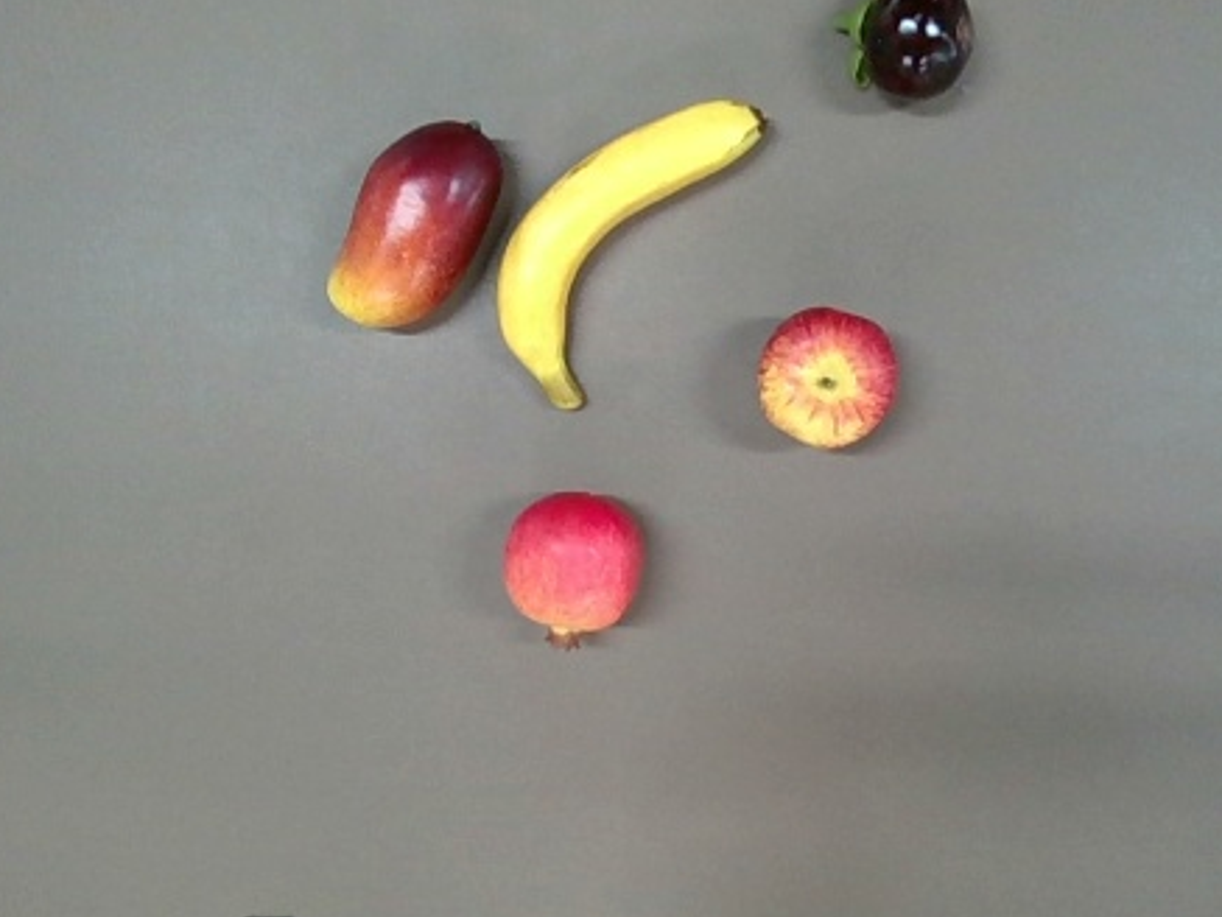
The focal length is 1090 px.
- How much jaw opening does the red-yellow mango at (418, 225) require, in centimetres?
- About 6.9 centimetres.
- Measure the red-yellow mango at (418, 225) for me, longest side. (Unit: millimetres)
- Probably 116 millimetres.
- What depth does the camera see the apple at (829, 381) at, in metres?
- I'd estimate 0.559 metres.
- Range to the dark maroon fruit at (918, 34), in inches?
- The depth is 21.4 inches.
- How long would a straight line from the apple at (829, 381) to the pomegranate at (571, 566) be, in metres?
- Around 0.166 metres, point to point.
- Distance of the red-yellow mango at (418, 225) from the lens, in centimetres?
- Looks like 56.3 centimetres.
